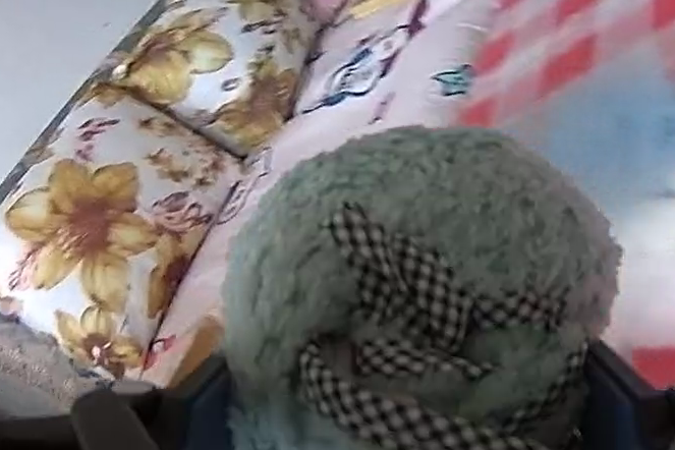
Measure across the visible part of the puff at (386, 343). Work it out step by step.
Actual span ≈ 5.9 cm
Opposite edges: (222, 343), (592, 343)
Span in the image = 592 − 222 = 370 px
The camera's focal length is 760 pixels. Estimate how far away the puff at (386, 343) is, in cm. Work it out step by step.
Depth = focal length × actual span ÷ span in the image = 760 × 5.9 ÷ 370 = 12.1 cm
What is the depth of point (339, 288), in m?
0.11
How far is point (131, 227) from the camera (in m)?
1.19
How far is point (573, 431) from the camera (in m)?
0.11
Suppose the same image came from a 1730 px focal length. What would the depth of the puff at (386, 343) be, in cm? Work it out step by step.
Depth = focal length × actual span ÷ span in the image = 1730 × 5.9 ÷ 370 = 27.6 cm
